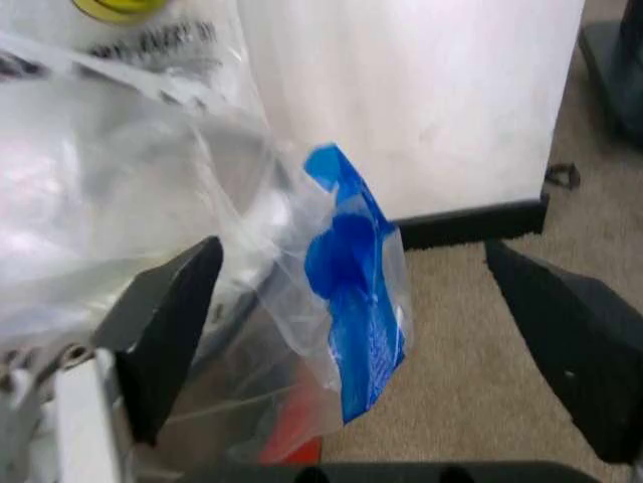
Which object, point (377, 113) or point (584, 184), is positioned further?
point (584, 184)

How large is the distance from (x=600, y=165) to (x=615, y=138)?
3.62 inches

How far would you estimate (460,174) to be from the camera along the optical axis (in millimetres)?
488

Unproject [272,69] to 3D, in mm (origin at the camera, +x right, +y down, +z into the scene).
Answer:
(-59, -170, 421)

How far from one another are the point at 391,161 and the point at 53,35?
41.9 cm

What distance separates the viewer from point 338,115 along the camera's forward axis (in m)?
0.448

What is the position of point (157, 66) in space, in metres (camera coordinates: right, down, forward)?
(-0.193, -0.160, 0.387)

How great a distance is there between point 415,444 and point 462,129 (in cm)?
31.6

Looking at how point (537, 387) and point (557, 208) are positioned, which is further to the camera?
point (557, 208)

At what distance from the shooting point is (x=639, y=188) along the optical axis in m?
0.556

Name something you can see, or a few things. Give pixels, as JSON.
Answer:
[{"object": "bag", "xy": [354, 303]}]

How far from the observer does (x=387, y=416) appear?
0.392 meters

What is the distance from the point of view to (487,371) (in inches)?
15.92

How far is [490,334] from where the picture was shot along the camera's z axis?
435mm

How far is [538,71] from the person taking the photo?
41.6 cm

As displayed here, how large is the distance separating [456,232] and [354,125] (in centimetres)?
22.0

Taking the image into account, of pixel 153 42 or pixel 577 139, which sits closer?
pixel 153 42

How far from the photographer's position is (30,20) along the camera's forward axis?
334 mm
